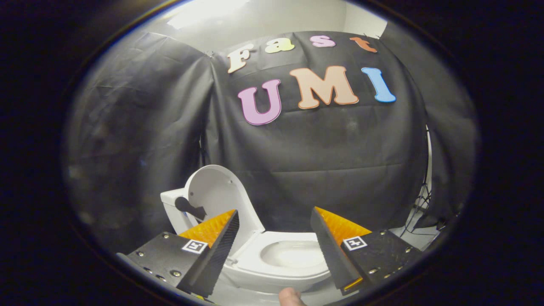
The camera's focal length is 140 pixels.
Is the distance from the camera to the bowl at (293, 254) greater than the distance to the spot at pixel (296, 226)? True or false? False
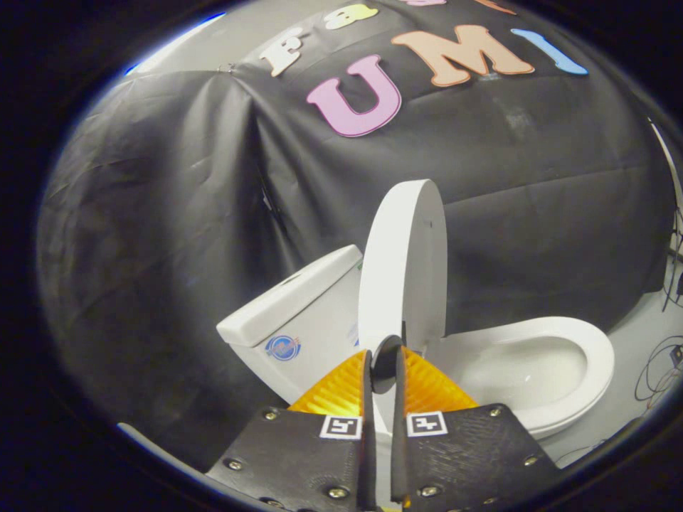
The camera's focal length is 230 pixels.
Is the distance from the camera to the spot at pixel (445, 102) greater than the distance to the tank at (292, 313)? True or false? True
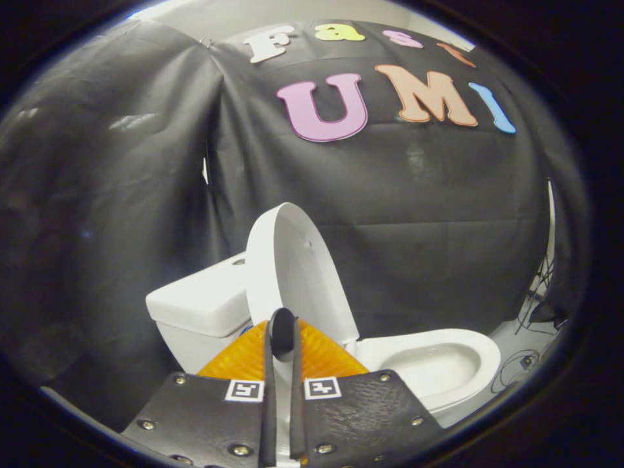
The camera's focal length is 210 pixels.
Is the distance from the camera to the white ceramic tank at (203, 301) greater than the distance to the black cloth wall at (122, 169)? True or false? False
